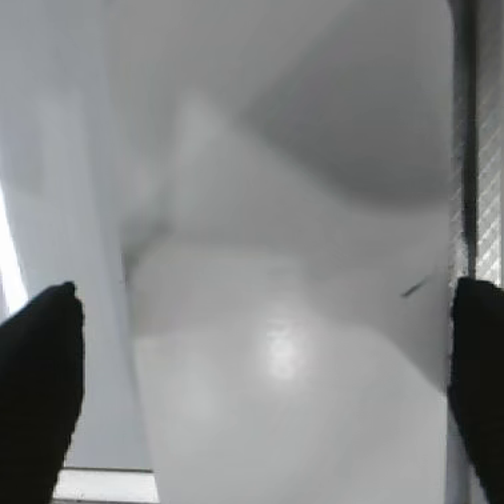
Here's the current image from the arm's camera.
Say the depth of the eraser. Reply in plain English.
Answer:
4.6 inches or so.
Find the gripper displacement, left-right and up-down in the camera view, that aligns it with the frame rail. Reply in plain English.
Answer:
It needs 1.8 inches right and 1.3 inches up.
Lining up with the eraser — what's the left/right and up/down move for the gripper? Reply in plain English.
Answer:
That's 0.1 inches right and 0.7 inches up.
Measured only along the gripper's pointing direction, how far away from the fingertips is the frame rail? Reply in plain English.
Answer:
1.4 inches or so.
